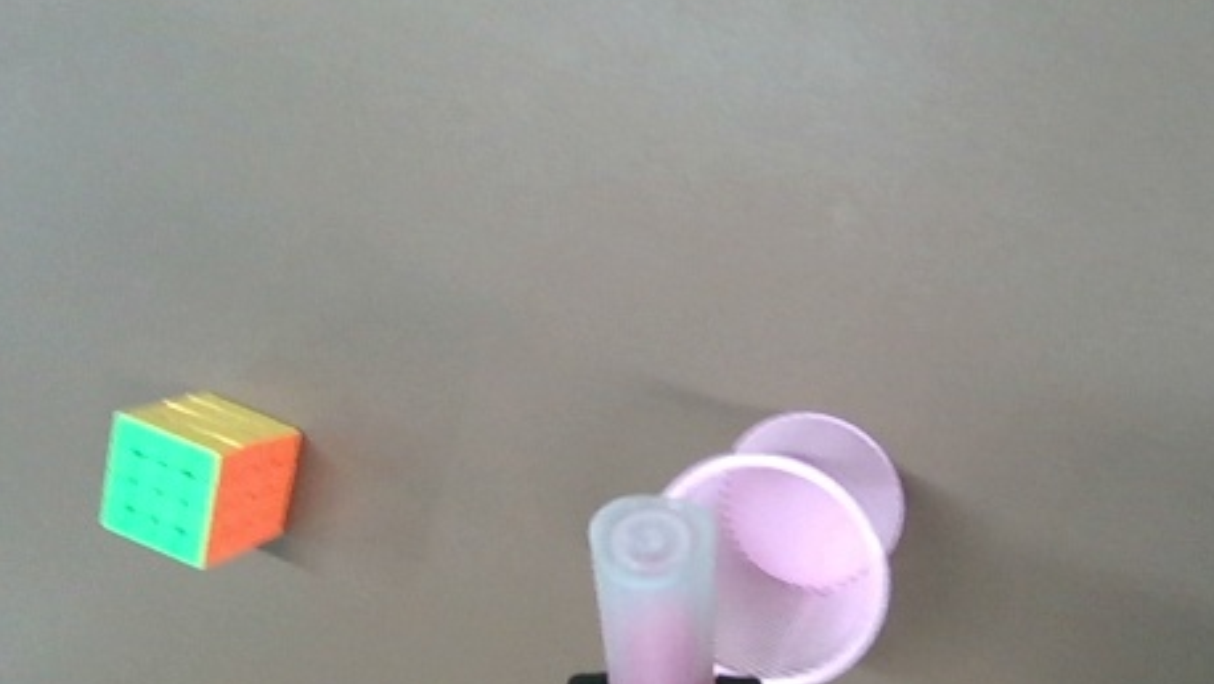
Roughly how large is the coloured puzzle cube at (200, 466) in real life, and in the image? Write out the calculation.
Real size ≈ 8.7 cm
Edges: (177, 561), (218, 396)
Apparent size = √((218 − 177)² + (561 − 396)²) = 170 px
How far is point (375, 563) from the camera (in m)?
0.526
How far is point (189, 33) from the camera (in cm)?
50.4
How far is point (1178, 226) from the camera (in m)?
0.406
